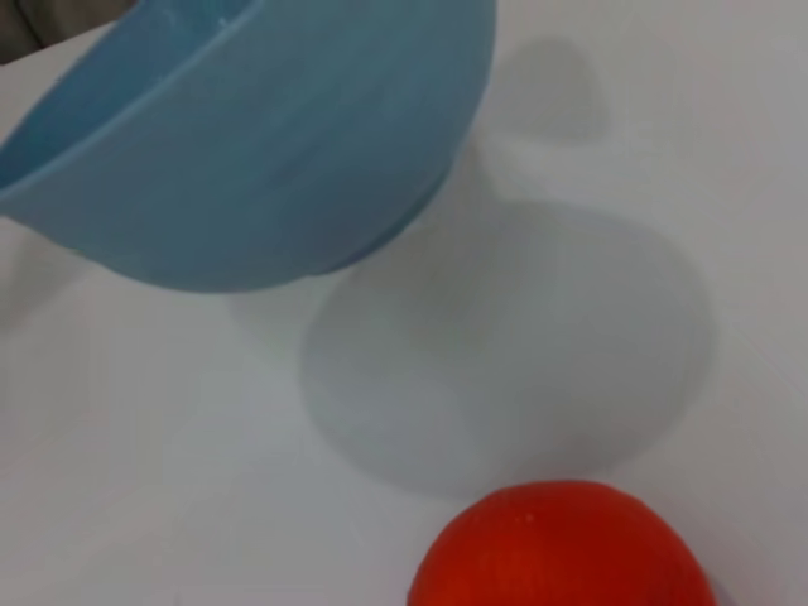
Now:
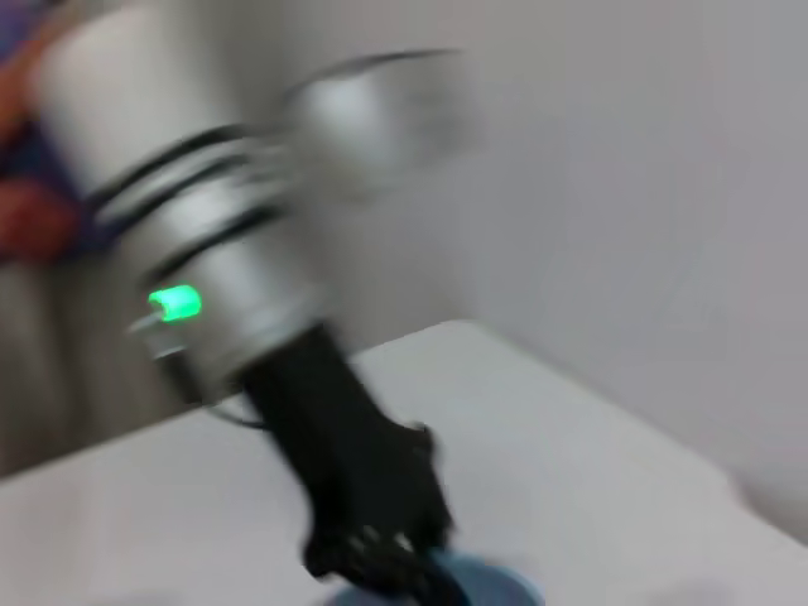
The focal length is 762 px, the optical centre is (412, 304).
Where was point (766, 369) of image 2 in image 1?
out of view
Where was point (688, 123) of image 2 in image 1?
out of view
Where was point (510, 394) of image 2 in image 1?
out of view
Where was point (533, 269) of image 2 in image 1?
out of view
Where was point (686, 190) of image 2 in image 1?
out of view
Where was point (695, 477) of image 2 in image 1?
out of view
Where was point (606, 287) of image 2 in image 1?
out of view
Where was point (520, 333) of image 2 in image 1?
out of view
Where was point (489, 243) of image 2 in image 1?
out of view
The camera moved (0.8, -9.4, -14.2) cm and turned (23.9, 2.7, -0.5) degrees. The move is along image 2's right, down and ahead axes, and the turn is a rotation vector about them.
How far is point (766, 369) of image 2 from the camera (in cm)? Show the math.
Match in image 1: out of view, so can't triangulate
Depth ≈ 49.5 cm
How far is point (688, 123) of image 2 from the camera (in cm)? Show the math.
Match in image 1: out of view, so can't triangulate
Depth ≈ 48.9 cm
